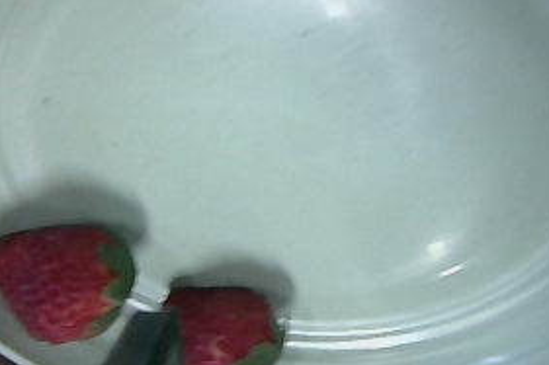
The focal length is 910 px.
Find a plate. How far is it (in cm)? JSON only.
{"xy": [366, 75], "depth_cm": 20.5}
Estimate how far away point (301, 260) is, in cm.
25.2
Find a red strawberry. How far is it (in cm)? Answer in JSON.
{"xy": [63, 278], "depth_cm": 22.6}
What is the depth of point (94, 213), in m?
0.238
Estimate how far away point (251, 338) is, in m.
0.247
